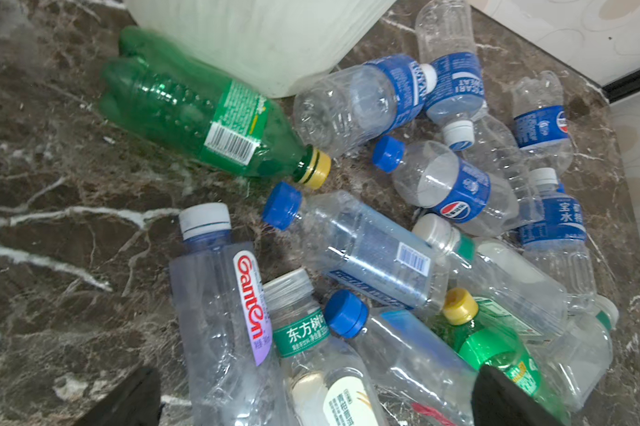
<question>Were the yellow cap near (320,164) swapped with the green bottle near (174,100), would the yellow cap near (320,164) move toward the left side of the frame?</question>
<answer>yes</answer>
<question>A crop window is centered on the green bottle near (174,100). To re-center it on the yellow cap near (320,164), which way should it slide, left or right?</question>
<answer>right</answer>
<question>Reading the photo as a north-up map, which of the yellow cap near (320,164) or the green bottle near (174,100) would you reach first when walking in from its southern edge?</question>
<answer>the yellow cap</answer>
